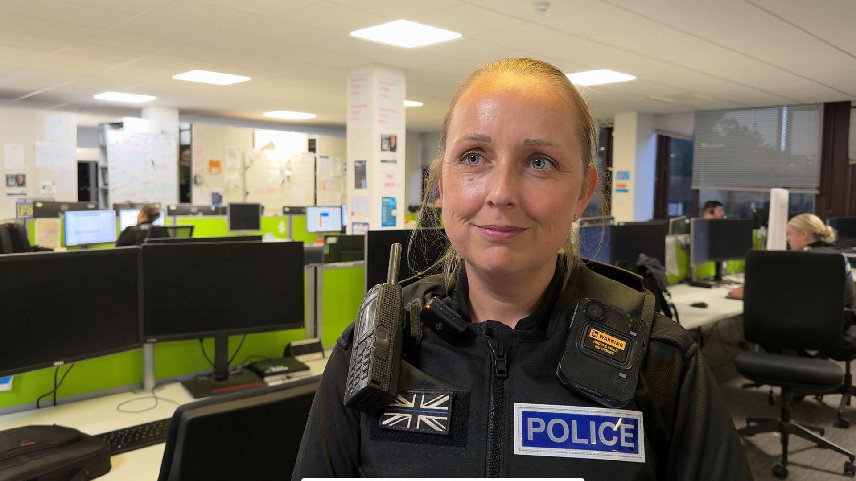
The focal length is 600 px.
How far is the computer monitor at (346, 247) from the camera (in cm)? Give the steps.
Edge pixels: (323, 249), (364, 246)
Physical size ~ 26.5 cm
Size in the image = sqrt((364 - 323)**2 + (249 - 246)**2) = 41 px
Depth = focal length * physical size / size in the image = 600 * 26.5 / 41 = 387.8 cm
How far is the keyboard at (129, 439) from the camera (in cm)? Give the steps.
Edge pixels: (97, 436), (171, 419)
Physical size ~ 22.2 cm
Size in the image = sqrt((171 - 97)**2 + (436 - 419)**2) = 76 px
Depth = focal length * physical size / size in the image = 600 * 22.2 / 76 = 175.3 cm
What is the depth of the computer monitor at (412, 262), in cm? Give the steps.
Edge pixels: (364, 248), (447, 248)
Physical size ~ 38.1 cm
Size in the image = 447 - 364 = 83 px
Depth = focal length * physical size / size in the image = 600 * 38.1 / 83 = 275.4 cm
